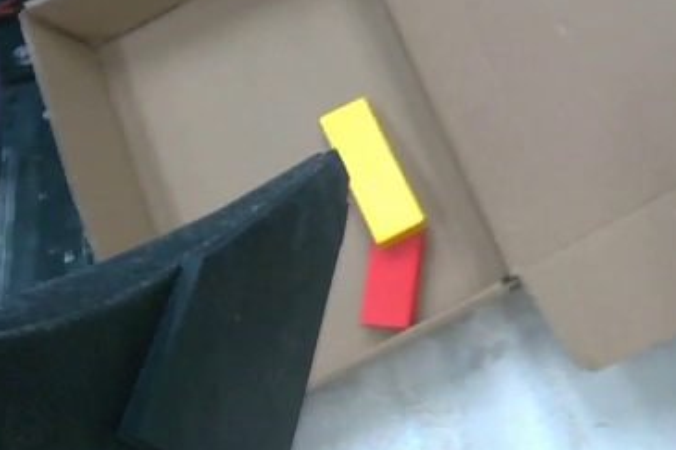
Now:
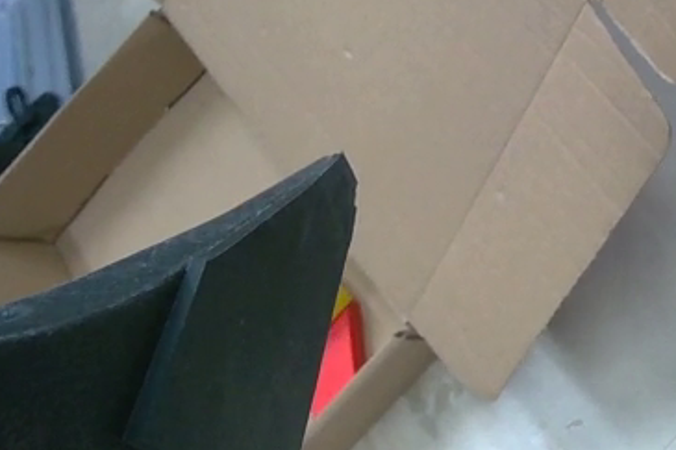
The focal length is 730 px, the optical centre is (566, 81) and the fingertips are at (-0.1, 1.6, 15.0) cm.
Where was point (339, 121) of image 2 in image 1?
[521, 80]
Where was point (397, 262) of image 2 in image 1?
[531, 220]
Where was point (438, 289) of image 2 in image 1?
[568, 260]
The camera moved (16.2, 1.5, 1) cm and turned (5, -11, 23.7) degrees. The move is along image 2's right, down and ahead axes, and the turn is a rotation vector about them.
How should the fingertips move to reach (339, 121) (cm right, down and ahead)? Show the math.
Same point in image 1: (521, 80)
Lens distortion: small
Without the rotation = (521, 80) rotated by (-5, 11, -23.7) degrees = (675, 132)
Shift in x = 675 - 339 = 336 px
Pixels from centre = 675 - 566 = 109 px
Depth = (focal length * move right - pixels from centre * move ahead) / shift = (730 * 16.2 - 109 * 1) / 336 = (11826 - 109) / 336 = 11717 / 336 = 34.9 cm
Right of the camera = (x - centre x) * depth / focal length = (339 - 566) * 34.9 / 730 = -10.9 cm
Down from the camera = (y - centre y) * depth / focal length = (121 - 81) * 34.9 / 730 = 1.9 cm
Offset = (right, down, depth) - fingertips = (-10.9, 1.9, 34.9) - (-0.1, 1.6, 15.0) = (-10.8, 0.3, 19.9) cm
Between the fingers? no
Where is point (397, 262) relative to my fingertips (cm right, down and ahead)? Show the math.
Same point in image 1: (531, 220)
Lens distortion: small
Without the rotation = (531, 220) rotated by (-5, 11, -23.7) degrees = (744, 262)
Shift in x = 744 - 397 = 347 px
Pixels from centre = 744 - 566 = 178 px
Depth = (focal length * move right - pixels from centre * move ahead) / shift = (730 * 16.2 - 178 * 1) / 347 = (11826 - 178) / 347 = 11648 / 347 = 33.6 cm
Right of the camera = (x - centre x) * depth / focal length = (397 - 566) * 33.6 / 730 = -7.8 cm
Down from the camera = (y - centre y) * depth / focal length = (262 - 81) * 33.6 / 730 = 8.3 cm
Offset = (right, down, depth) - fingertips = (-7.8, 8.3, 33.6) - (-0.1, 1.6, 15.0) = (-7.7, 6.7, 18.6) cm
Between the fingers? no
